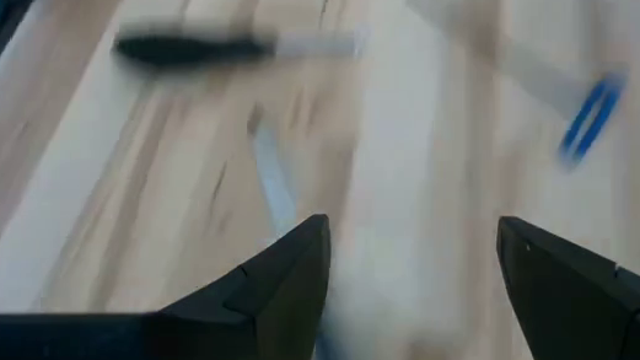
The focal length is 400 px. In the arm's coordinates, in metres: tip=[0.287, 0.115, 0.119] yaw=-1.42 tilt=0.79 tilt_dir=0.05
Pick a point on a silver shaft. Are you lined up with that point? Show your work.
Silver shaft: at (274, 183)
Where the gripper would land if it went straight down: (374, 290)
Gap right in the picture ≈ -0.062 m
Gap up in the picture ≈ 0.060 m
Picture right, in the arm's axes = (cos(yaw), sin(yaw)) = (cos(-1.42), sin(-1.42)) = (0.150, -0.989)
Picture up, in the arm's axes = (-sin(yaw), cos(yaw)) = (0.989, 0.150)
Move = gap right × picture right + gap up × picture up = -0.062 × (0.150, -0.989) + 0.060 × (0.989, 0.150) = (0.050, 0.070) m
New position = tip + move = (0.287, 0.115) + (0.050, 0.070) = (0.337, 0.185) m
Length of the move = √(0.050² + 0.070²) = 0.086 m
Lined up (within 0.02 m)? 0.086 ≥ 0.02, so no
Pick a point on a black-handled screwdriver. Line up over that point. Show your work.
Black-handled screwdriver: at (184, 49)
Where the gripper would land if it went straight down: (374, 290)
Gap right in the picture ≈ -0.126 m
Gap up in the picture ≈ 0.144 m
Picture right, in the arm's axes = (cos(yaw), sin(yaw)) = (cos(-1.42), sin(-1.42)) = (0.150, -0.989)
Picture up, in the arm's axes = (-sin(yaw), cos(yaw)) = (0.989, 0.150)
Move = gap right × picture right + gap up × picture up = -0.126 × (0.150, -0.989) + 0.144 × (0.989, 0.150) = (0.124, 0.146) m
New position = tip + move = (0.287, 0.115) + (0.124, 0.146) = (0.411, 0.261) m
Length of the move = √(0.124² + 0.146²) = 0.192 m
Lined up before moving (within 0.02 m)? 0.192 ≥ 0.02, so no
